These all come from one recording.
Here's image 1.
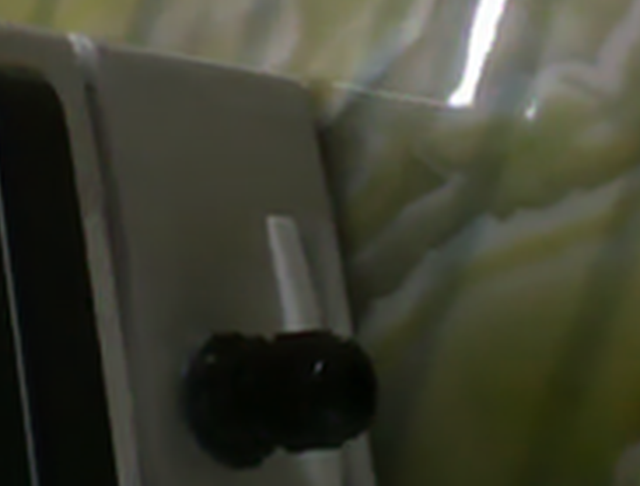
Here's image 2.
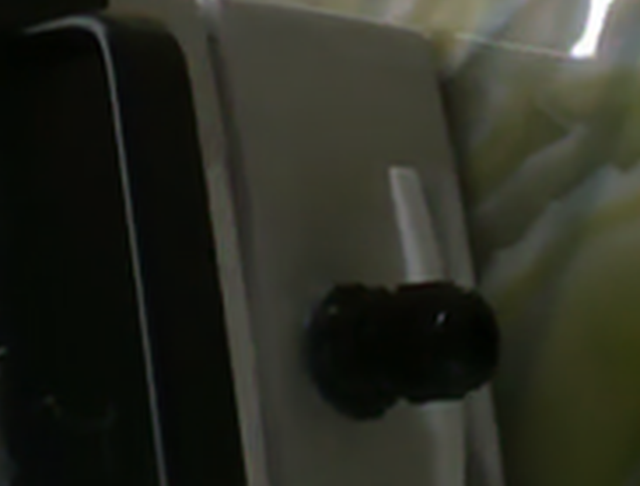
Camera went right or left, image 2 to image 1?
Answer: right
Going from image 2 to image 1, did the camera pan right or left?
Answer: right
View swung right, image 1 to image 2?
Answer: no
